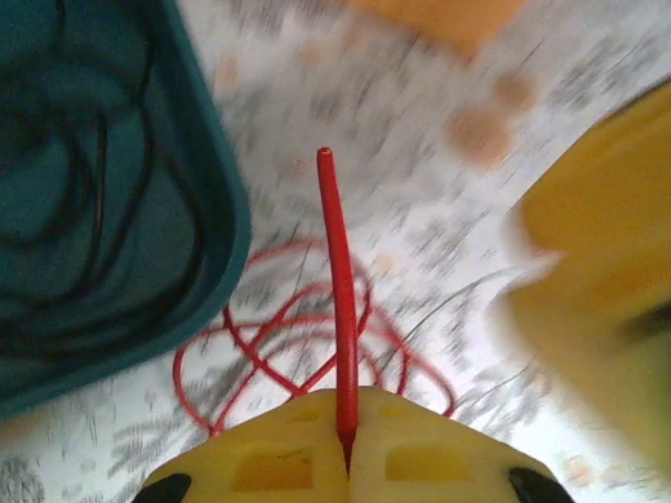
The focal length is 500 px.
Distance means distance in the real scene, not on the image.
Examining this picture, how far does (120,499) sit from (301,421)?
0.550 ft

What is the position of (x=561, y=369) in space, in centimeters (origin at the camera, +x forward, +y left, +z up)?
(8.5, -3.8, -2.0)

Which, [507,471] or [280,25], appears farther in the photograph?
[280,25]

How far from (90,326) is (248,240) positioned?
94 mm

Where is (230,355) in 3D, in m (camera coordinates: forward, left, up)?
(0.227, 0.047, -0.046)

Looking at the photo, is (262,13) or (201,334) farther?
(262,13)

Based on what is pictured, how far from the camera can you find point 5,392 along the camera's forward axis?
206 mm

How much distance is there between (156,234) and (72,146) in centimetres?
5.9

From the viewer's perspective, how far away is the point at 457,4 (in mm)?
246

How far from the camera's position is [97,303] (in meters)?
0.221

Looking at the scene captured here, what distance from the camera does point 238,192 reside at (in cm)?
17.8

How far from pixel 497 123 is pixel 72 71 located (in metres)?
0.227

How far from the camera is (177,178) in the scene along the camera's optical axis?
0.240 m

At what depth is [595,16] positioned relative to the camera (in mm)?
318

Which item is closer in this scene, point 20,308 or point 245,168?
point 20,308

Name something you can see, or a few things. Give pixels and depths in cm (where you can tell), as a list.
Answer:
- red cable (338, 270)
- teal tray (213, 199): 22.9 cm

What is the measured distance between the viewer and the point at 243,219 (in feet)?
0.577

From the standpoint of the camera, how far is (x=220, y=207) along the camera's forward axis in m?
0.221
